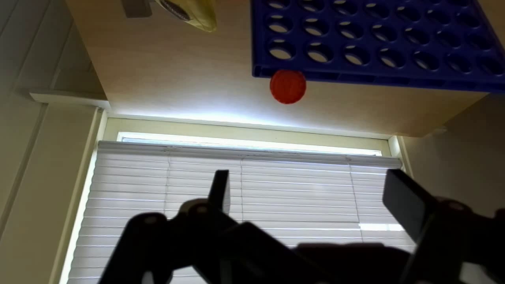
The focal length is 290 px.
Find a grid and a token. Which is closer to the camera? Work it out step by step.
Grid: pixel (369, 43), depth ≈ 27.2 cm
Token: pixel (287, 86), depth ≈ 24.3 cm
Depths: 24.3 < 27.2
Closer: token
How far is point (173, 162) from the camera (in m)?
0.760
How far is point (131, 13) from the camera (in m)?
0.410
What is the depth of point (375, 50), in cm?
26.8
